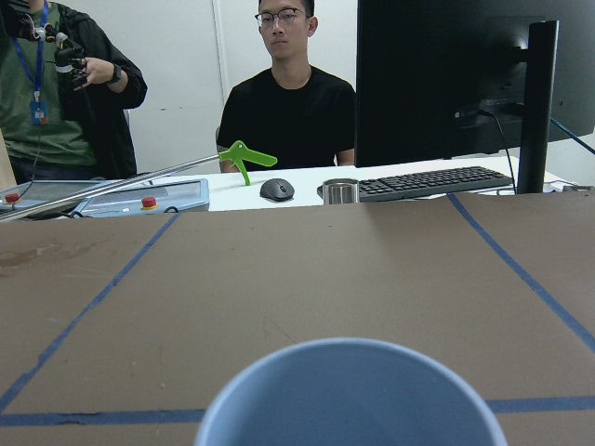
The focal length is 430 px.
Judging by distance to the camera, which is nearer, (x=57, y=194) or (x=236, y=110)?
(x=57, y=194)

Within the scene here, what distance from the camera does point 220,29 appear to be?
233.8 cm

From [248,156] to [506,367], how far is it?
962mm

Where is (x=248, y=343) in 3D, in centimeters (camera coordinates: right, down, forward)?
(-3.8, 9.2, 32.5)

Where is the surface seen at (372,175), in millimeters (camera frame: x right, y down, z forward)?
(202, -128, 1179)

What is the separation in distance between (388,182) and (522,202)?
45.6cm

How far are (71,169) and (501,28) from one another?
1486 mm

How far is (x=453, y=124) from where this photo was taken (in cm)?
71.3

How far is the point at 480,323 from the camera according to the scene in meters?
0.33

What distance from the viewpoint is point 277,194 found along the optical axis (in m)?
1.02

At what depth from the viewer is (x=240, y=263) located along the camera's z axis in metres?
0.46

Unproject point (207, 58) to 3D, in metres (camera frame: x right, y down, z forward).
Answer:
(-0.504, -0.908, 2.384)

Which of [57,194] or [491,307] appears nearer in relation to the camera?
[491,307]

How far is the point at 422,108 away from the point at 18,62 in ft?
5.00

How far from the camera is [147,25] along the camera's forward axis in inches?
91.84

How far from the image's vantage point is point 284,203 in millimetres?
1004

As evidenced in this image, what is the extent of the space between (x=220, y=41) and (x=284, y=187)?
65.22 inches

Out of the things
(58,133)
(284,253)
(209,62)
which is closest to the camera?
(284,253)

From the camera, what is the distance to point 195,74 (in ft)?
7.91

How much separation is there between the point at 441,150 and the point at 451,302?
0.42 metres

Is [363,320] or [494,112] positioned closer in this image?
[363,320]

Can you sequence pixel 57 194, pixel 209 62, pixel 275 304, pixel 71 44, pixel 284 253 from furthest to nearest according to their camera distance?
pixel 209 62, pixel 71 44, pixel 57 194, pixel 284 253, pixel 275 304

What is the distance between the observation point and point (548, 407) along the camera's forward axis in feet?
0.81
